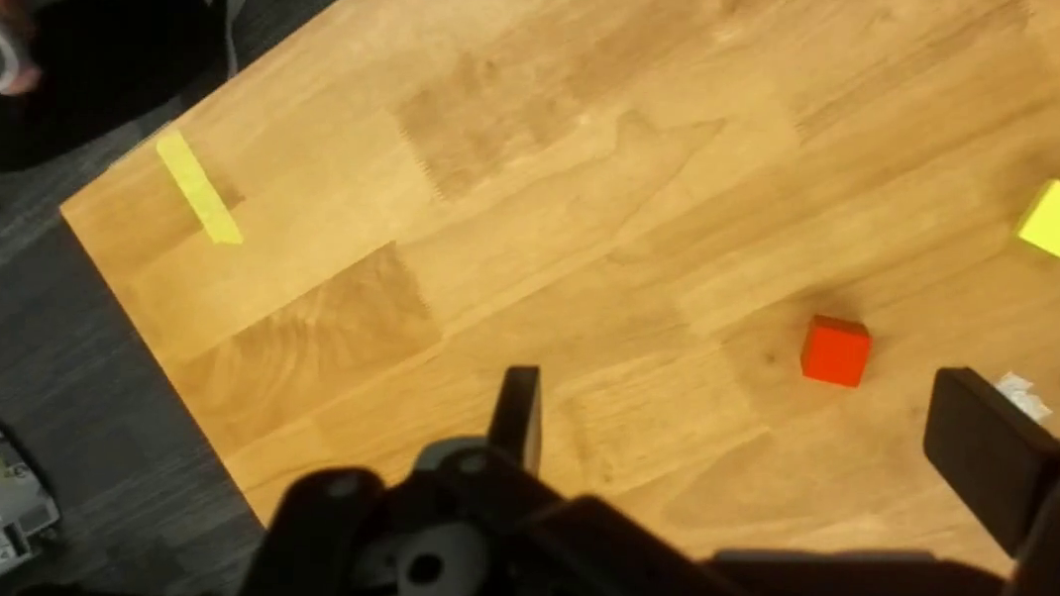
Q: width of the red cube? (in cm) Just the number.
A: 3.7
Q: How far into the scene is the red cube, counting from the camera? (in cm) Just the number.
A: 42.3
